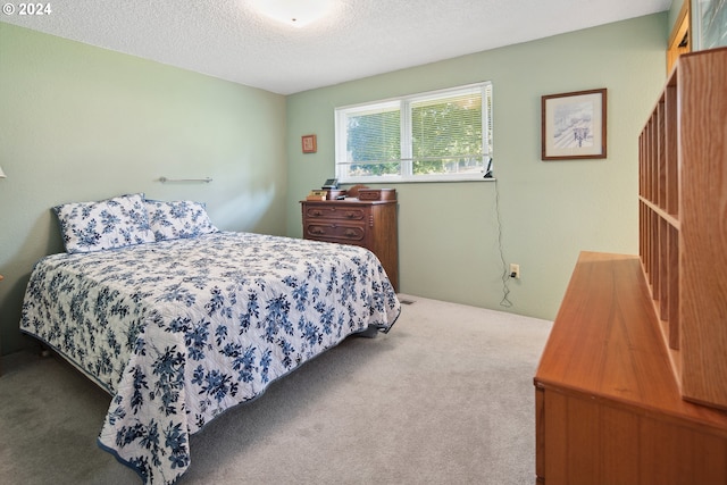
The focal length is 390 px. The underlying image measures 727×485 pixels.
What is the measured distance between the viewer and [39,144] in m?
2.81

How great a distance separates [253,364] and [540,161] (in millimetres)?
2620

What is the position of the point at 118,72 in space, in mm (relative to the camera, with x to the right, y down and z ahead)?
(-1985, -1382, 3191)

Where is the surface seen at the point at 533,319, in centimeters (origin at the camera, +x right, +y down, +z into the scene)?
(139, 63, 322)

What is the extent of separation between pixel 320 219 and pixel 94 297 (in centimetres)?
231

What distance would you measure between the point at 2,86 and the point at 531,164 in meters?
3.83

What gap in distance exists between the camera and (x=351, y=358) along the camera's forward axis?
254cm

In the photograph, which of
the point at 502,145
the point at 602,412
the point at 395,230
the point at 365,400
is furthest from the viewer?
the point at 395,230

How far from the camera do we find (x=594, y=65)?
2.87 m

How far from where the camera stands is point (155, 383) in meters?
1.46

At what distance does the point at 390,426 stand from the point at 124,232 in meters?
2.39

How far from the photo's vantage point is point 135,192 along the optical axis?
335cm

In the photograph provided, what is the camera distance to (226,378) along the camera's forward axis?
5.46 feet

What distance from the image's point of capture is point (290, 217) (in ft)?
15.8

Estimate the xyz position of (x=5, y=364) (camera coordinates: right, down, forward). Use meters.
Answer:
(-2.34, 0.79, 2.57)

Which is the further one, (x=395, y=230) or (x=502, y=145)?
(x=395, y=230)

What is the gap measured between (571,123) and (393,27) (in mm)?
1506

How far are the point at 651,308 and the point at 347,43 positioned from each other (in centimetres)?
276

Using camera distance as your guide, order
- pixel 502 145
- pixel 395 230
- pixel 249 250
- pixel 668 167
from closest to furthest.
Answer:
pixel 668 167 → pixel 249 250 → pixel 502 145 → pixel 395 230

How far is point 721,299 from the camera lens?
648 mm

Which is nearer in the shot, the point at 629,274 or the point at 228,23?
the point at 629,274

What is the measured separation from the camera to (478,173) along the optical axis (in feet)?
11.5

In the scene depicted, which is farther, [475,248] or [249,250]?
[475,248]
